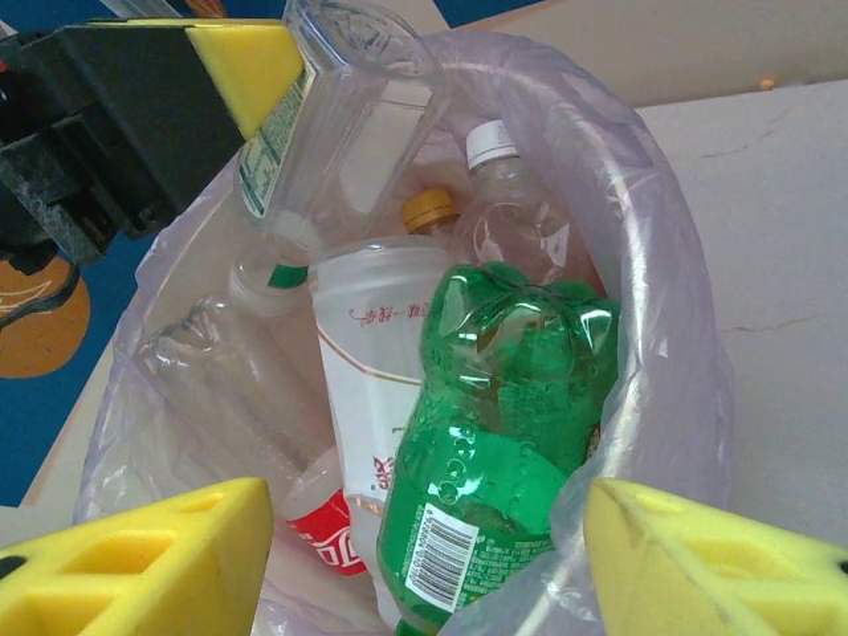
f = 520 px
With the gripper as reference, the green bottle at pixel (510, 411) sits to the right.
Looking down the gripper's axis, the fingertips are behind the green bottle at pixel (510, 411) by 5 cm.
